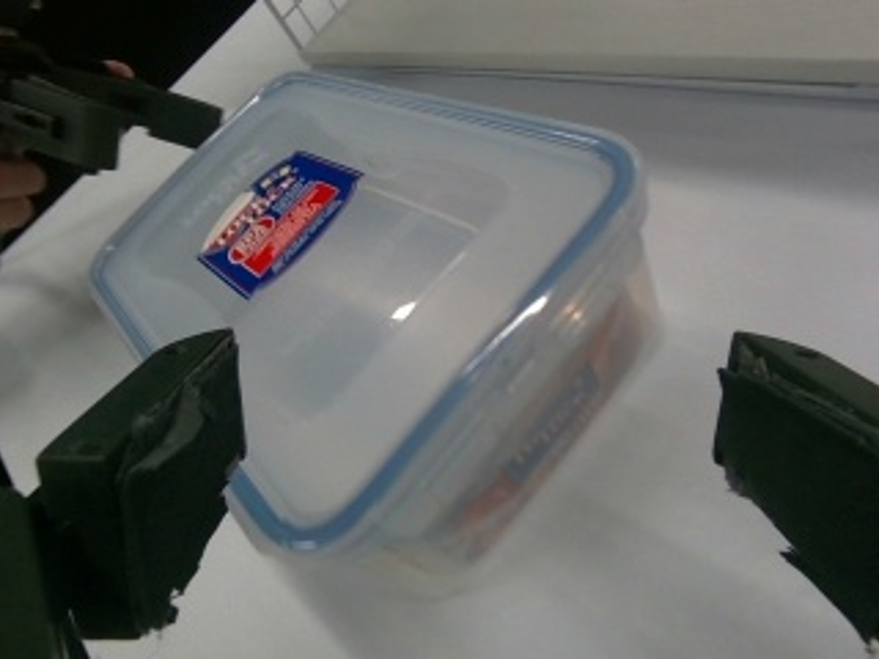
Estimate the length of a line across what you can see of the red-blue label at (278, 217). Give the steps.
Physical size ≈ 5.2 cm
Endpoints: (220, 276), (334, 162)
Size in the image = sqrt((334 - 220)^2 + (276 - 162)^2) = 161 px
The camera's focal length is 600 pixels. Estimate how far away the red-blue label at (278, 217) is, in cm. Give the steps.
Distance = focal length * physical size / size in the image = 600 * 5.2 / 161 = 19.4 cm
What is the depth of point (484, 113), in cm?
17.2
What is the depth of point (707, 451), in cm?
16.1
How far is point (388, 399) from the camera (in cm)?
13.2
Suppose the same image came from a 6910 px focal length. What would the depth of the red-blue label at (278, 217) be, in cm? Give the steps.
Distance = focal length * physical size / size in the image = 6910 * 5.2 / 161 = 223.2 cm
